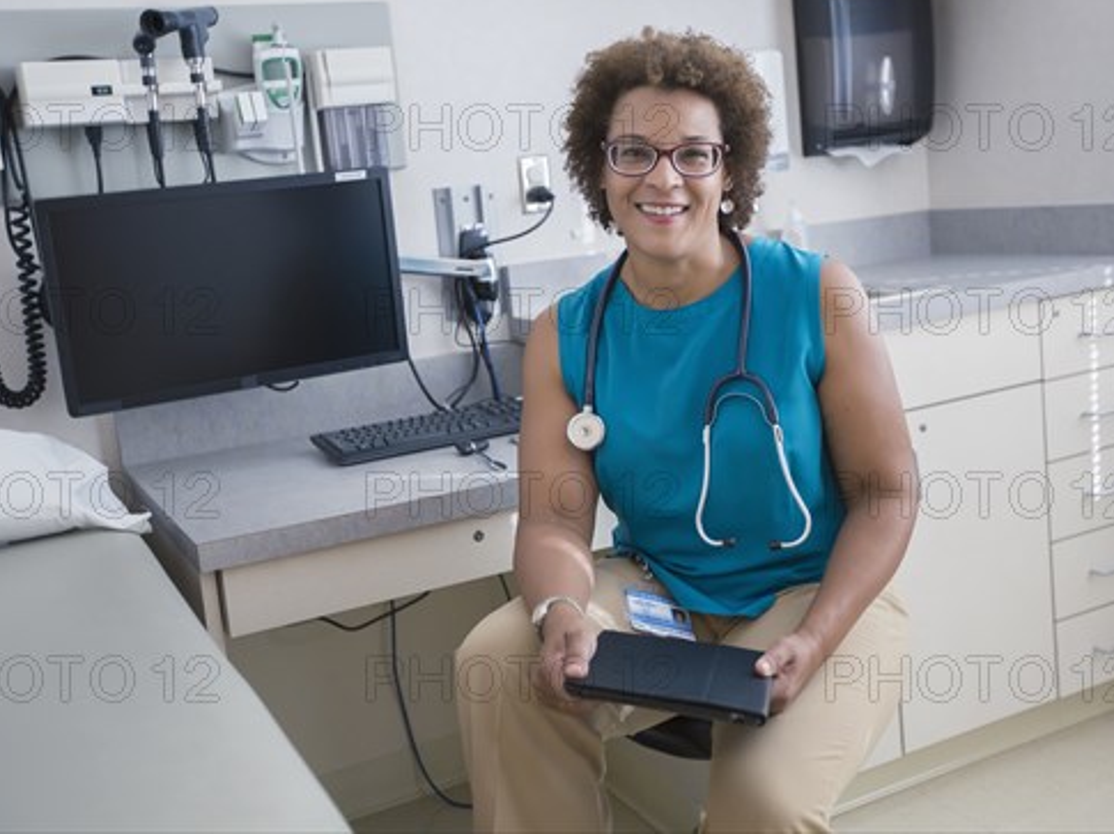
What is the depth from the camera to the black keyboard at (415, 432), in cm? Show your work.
Opposite edges: (322, 454), (520, 413)
Actual size across the view ≈ 33.6 cm
Size in pixels = √((520 − 322)² + (454 − 413)²) = 202 px
Focal length ≈ 1290 px
Depth = focal length × actual size / size in pixels = 1290 × 33.6 / 202 = 214.6 cm
